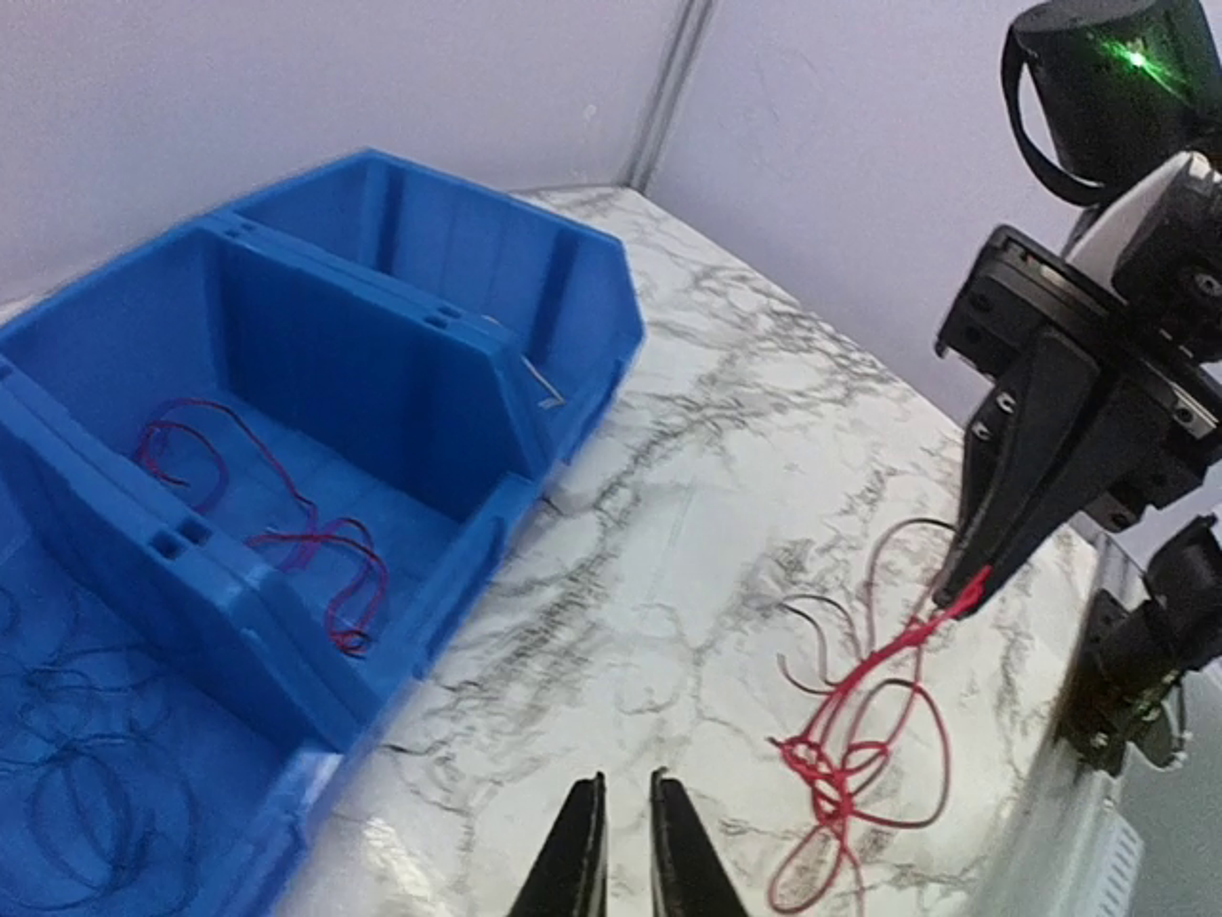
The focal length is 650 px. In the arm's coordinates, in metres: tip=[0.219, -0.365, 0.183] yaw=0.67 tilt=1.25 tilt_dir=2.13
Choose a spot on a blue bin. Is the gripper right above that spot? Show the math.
Blue bin: pixel (531, 277)
Where the gripper would land: (498, 914)
Offset right in the image ≈ -0.032 m (measured in the arm's xy plane; from this camera angle, the point appears right of the landing spot)
Offset up in the image ≈ 0.351 m
Image right, in the arm's axes = (cos(yaw), sin(yaw)) = (cos(0.67), sin(0.67)) = (0.784, 0.621)
Image up, in the arm's axes = (-sin(yaw), cos(yaw)) = (-0.621, 0.784)
Move = offset right × image right + offset up × image up = -0.032 × (0.784, 0.621) + 0.351 × (-0.621, 0.784) = (-0.243, 0.255) m
New position = tip + move = (0.219, -0.365) + (-0.243, 0.255) = (-0.024, -0.110) m
Distance to move = √((-0.243)² + 0.255²) = 0.352 m
Lined up (within 0.02 m)? 0.352 ≥ 0.02, so no
